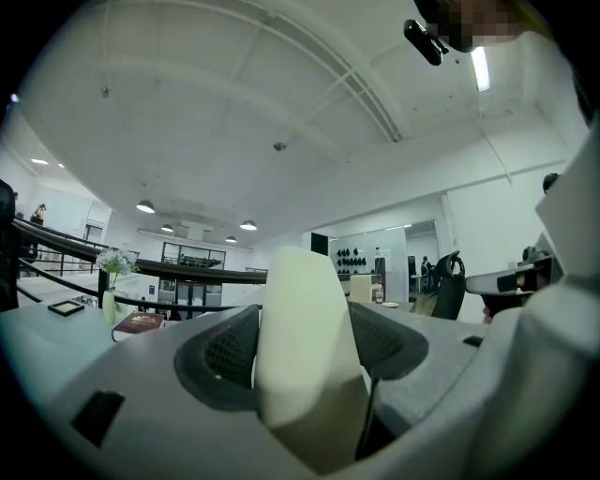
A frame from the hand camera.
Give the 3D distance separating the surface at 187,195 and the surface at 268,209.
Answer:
I'd say 2.86 meters.
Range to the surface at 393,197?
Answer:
2.08 meters from the camera.
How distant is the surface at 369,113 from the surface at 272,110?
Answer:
The distance is about 1.53 meters.
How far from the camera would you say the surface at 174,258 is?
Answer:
Its depth is about 5.01 meters.
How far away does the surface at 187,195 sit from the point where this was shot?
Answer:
The surface at 187,195 sits about 3.78 meters away.
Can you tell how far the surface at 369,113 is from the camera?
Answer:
Around 1.59 meters.
